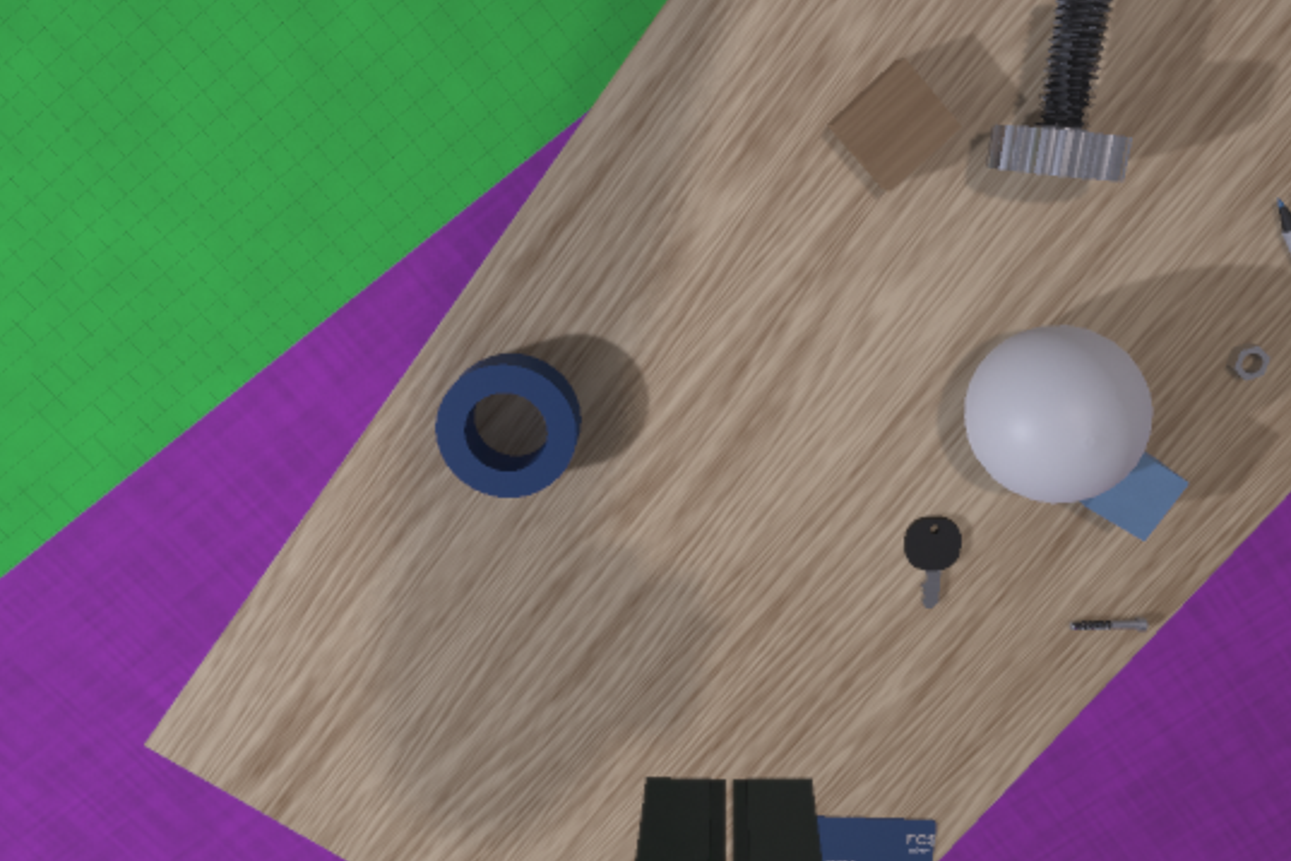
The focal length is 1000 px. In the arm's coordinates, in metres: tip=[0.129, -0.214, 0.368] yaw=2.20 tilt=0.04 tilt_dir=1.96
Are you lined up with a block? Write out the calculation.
Block: pixel (895, 123)
Where the gripper would land: (703, 360)
Offset right in the picture ≈ 0.069 m
Offset up in the picture ≈ 0.092 m
Picture right, in the arm's axes = (cos(yaw), sin(yaw)) = (cos(2.20), sin(2.20)) = (-0.589, 0.808)
Picture up, in the arm's axes = (-sin(yaw), cos(yaw)) = (-0.808, -0.589)
Move = offset right × picture right + offset up × picture up = 0.069 × (-0.589, 0.808) + 0.092 × (-0.808, -0.589) = (-0.115, 0.002) m
New position = tip + move = (0.129, -0.214) + (-0.115, 0.002) = (0.014, -0.212) m
Distance to move = √((-0.115)² + 0.002²) = 0.115 m
Lined up (within 0.02 m)? 0.115 ≥ 0.02, so no
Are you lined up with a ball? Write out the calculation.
Ball: pixel (1059, 414)
Where the gripper would land: (703, 360)
Offset right in the picture ≈ 0.122 m
Offset up in the picture ≈ -0.004 m
Picture right, in the arm's axes = (cos(yaw), sin(yaw)) = (cos(2.20), sin(2.20)) = (-0.589, 0.808)
Picture up, in the arm's axes = (-sin(yaw), cos(yaw)) = (-0.808, -0.589)
Move = offset right × picture right + offset up × picture up = 0.122 × (-0.589, 0.808) + (-0.004) × (-0.808, -0.589) = (-0.069, 0.101) m
New position = tip + move = (0.129, -0.214) + (-0.069, 0.101) = (0.060, -0.113) m
Distance to move = √((-0.069)² + 0.101²) = 0.122 m
Lined up (within 0.02 m)? 0.122 ≥ 0.02, so no
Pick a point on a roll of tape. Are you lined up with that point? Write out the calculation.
Roll of tape: pixel (498, 465)
Where the gripper would land: (703, 360)
Offset right in the picture ≈ -0.080 m
Offset up in the picture ≈ -0.039 m
Picture right, in the arm's axes = (cos(yaw), sin(yaw)) = (cos(2.20), sin(2.20)) = (-0.589, 0.808)
Picture up, in the arm's axes = (-sin(yaw), cos(yaw)) = (-0.808, -0.589)
Move = offset right × picture right + offset up × picture up = -0.080 × (-0.589, 0.808) + (-0.039) × (-0.808, -0.589) = (0.079, -0.042) m
New position = tip + move = (0.129, -0.214) + (0.079, -0.042) = (0.208, -0.256) m
Distance to move = √(0.079² + (-0.042)²) = 0.089 m
Lined up (within 0.02 m)? 0.089 ≥ 0.02, so no
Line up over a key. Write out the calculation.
Key: pixel (931, 551)
Where the gripper would land: (703, 360)
Offset right in the picture ≈ 0.097 m
Offset up in the picture ≈ -0.083 m
Picture right, in the arm's axes = (cos(yaw), sin(yaw)) = (cos(2.20), sin(2.20)) = (-0.589, 0.808)
Picture up, in the arm's axes = (-sin(yaw), cos(yaw)) = (-0.808, -0.589)
Move = offset right × picture right + offset up × picture up = 0.097 × (-0.589, 0.808) + (-0.083) × (-0.808, -0.589) = (0.010, 0.127) m
New position = tip + move = (0.129, -0.214) + (0.010, 0.127) = (0.139, -0.087) m
Distance to move = √(0.010² + 0.127²) = 0.127 m
Lined up already (within 0.02 m)? 0.127 ≥ 0.02, so no
